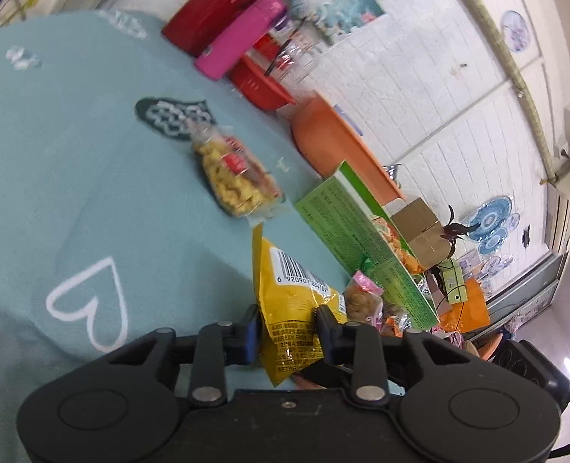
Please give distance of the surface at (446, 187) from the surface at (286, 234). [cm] They're about 92.9 cm apart.
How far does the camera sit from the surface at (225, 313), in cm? Roughly 16.6 cm from the viewpoint.
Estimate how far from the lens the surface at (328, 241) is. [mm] Approximately 362 mm.
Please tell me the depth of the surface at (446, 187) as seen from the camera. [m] Roughly 0.952 m.
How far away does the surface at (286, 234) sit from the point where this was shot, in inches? It's roughly 11.7 in from the lens.
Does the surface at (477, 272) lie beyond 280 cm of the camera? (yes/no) no
